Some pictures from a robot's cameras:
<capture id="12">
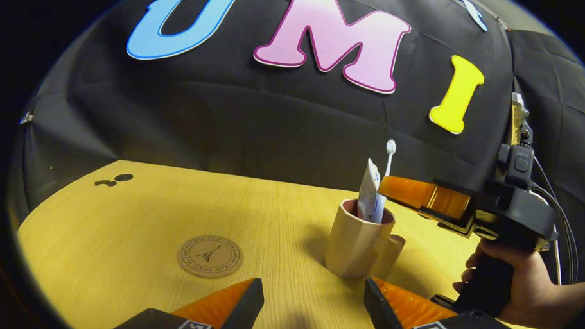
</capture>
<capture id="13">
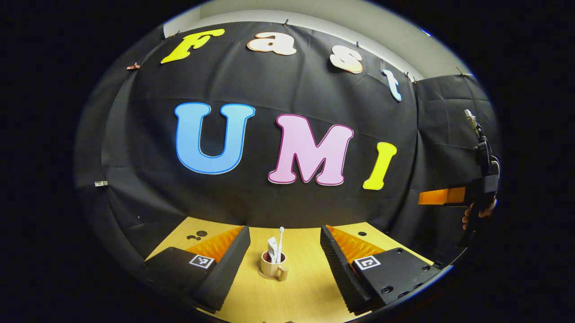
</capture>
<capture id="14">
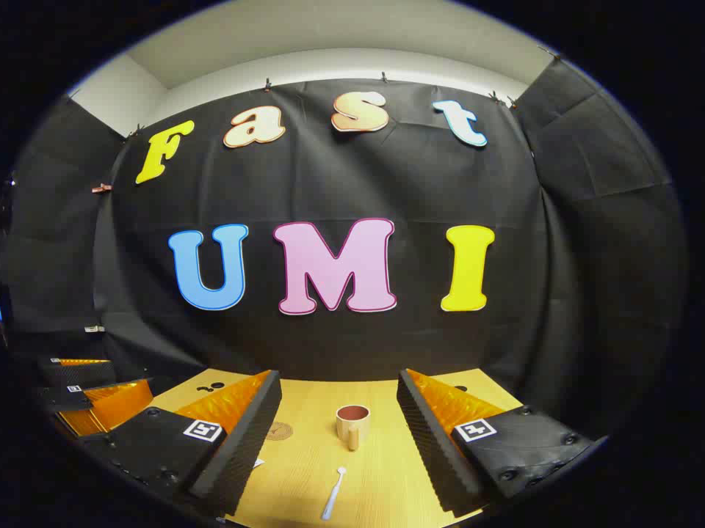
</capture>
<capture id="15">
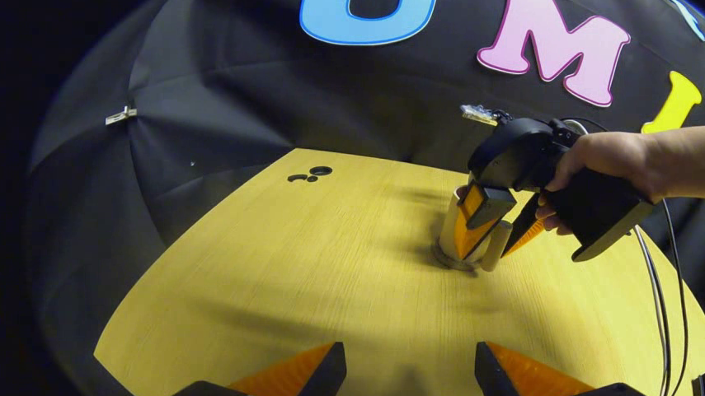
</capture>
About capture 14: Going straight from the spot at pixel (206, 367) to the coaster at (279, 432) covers 0.552 m.
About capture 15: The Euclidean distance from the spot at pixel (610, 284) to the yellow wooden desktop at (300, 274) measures 0.523 m.
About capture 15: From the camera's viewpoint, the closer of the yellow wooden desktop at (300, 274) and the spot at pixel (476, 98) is the yellow wooden desktop at (300, 274).
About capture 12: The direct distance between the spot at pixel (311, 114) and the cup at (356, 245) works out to 0.359 m.
